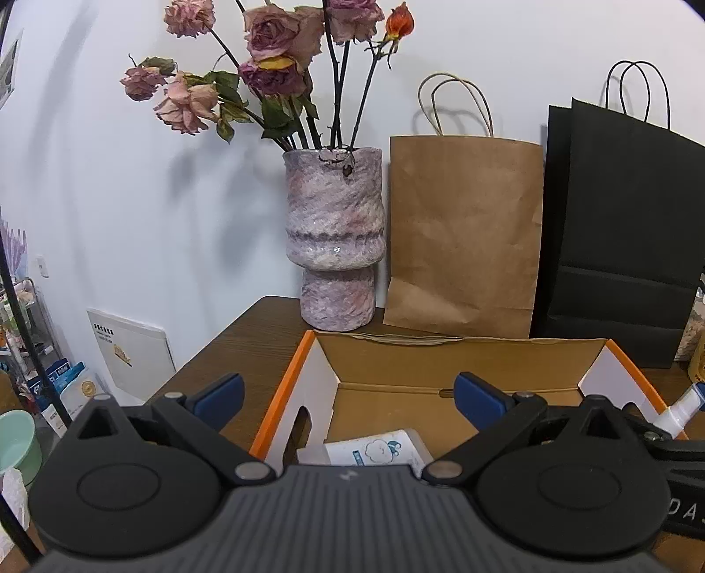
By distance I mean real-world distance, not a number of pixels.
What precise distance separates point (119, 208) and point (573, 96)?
937 millimetres

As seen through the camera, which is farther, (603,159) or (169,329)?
(169,329)

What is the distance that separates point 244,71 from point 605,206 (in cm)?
41.4

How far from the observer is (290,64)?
244 mm

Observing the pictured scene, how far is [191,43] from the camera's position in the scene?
17.05 inches

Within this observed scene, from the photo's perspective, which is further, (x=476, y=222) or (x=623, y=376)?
(x=476, y=222)

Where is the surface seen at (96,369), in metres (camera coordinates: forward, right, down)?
(1.000, -1.010, 0.300)

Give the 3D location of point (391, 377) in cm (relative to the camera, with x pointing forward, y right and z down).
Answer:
(33.0, 4.3, 8.5)

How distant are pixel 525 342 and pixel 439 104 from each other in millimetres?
333

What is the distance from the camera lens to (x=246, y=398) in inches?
12.89

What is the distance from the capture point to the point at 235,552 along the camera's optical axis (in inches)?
1.43

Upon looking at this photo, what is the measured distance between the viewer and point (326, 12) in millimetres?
222

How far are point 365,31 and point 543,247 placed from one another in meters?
0.333

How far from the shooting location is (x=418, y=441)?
0.200 metres

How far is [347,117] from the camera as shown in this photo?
434mm

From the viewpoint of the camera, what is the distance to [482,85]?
1.188ft

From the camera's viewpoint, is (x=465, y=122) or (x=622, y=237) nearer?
(x=622, y=237)

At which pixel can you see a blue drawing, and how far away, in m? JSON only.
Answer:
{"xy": [379, 450], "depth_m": 0.194}
